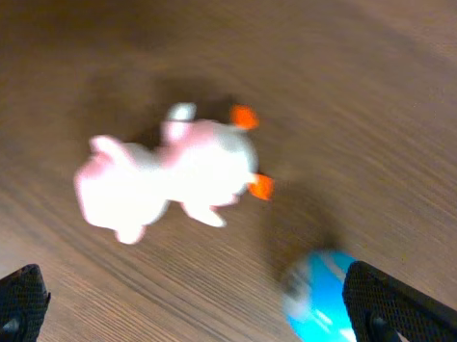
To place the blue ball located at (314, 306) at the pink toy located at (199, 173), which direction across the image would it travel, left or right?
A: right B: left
B: left
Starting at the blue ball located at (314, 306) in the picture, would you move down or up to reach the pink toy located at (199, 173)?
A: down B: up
B: up
